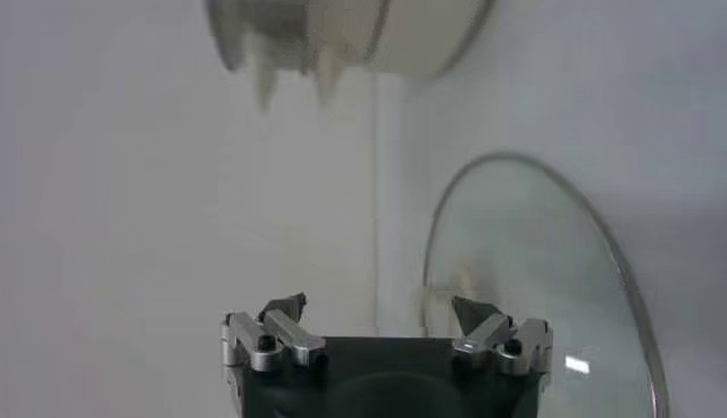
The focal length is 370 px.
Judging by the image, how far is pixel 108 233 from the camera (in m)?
0.60

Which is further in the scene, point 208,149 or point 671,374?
point 208,149

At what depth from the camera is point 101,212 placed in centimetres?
59.6

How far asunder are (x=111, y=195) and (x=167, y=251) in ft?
0.41

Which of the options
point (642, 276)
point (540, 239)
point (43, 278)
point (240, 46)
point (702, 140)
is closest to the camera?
point (702, 140)

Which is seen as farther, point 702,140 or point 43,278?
point 43,278

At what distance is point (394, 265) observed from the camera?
58.3 centimetres

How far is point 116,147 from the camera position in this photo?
23.60 inches

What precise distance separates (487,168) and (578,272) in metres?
0.12

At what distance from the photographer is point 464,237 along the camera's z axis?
14.46 inches

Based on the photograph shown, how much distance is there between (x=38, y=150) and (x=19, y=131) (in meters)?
0.04

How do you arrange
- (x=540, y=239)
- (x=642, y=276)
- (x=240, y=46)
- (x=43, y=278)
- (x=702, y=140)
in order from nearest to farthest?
(x=702, y=140)
(x=642, y=276)
(x=540, y=239)
(x=240, y=46)
(x=43, y=278)

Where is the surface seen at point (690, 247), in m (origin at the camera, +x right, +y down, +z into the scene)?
(0.148, 0.017, 0.169)

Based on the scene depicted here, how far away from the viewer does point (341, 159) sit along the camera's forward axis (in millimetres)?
672

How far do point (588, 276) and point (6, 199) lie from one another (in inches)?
30.34

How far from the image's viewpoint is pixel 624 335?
0.20 meters

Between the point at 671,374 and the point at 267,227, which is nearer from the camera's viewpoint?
the point at 671,374

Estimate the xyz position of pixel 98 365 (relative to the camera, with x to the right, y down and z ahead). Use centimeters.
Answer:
(-43.1, 24.9, 59.6)

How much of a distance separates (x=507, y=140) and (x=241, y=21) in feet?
0.72

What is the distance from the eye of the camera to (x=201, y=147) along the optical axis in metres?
0.63

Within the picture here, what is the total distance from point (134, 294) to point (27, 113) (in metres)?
0.33

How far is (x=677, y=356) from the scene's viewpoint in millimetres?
175

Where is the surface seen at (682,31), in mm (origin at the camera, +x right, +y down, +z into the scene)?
(145, -82, 169)
